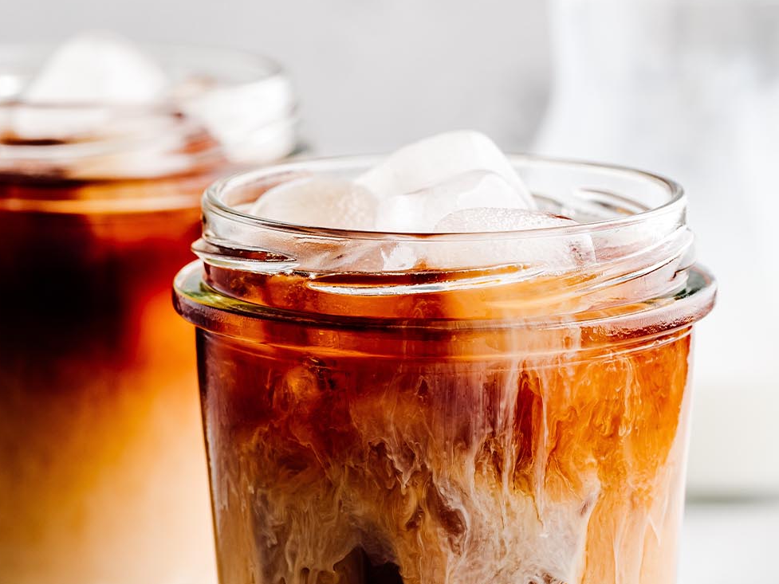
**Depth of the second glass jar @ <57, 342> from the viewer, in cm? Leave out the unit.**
56.2

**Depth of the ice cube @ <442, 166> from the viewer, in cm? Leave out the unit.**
47.0

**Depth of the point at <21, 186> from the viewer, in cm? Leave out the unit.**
55.3

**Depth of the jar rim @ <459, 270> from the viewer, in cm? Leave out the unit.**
43.8

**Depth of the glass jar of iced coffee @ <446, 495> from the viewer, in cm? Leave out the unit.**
44.4

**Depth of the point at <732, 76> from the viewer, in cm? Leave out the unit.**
65.2

